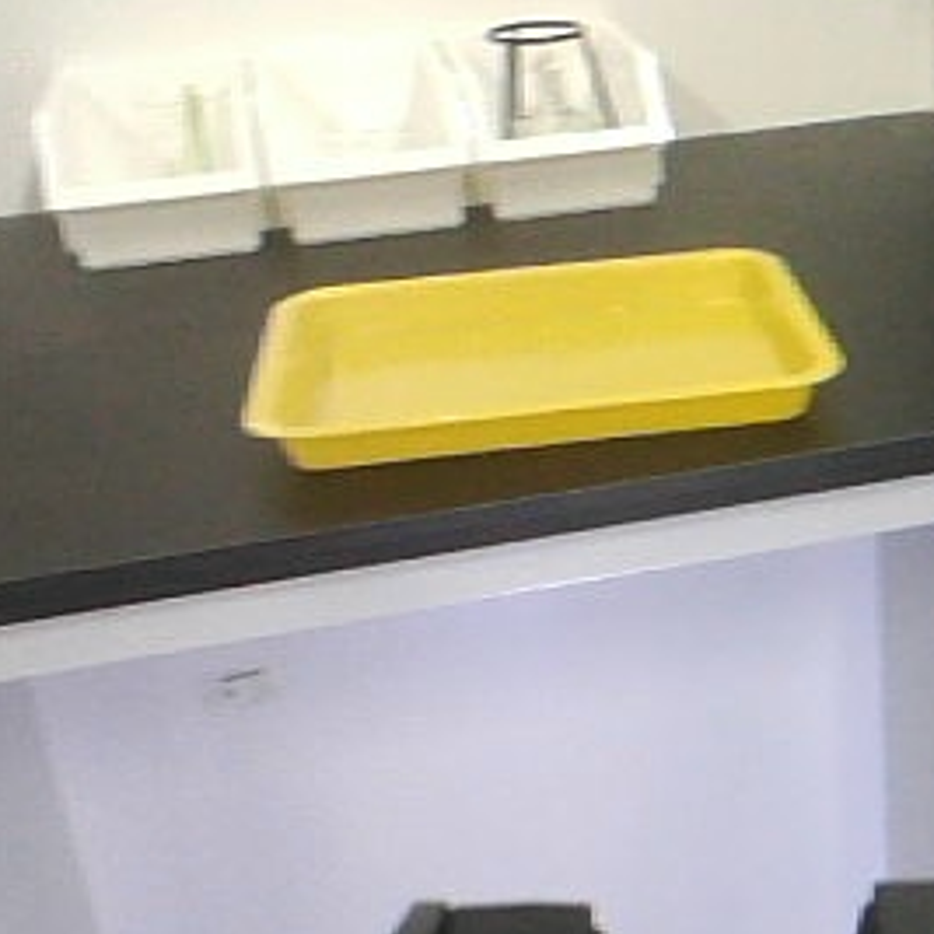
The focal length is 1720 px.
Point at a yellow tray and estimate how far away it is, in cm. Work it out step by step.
Position in the image: (547, 355)
Edge pixels: (253, 386), (819, 324)
Size in pixels = √((819 − 253)² + (386 − 324)²) = 569 px
Real size ≈ 33.4 cm
Distance = focal length × real size ÷ size in pixels = 1720 × 33.4 ÷ 569 = 101.0 cm
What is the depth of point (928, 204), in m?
1.356
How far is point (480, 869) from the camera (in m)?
1.453
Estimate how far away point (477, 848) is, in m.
1.443
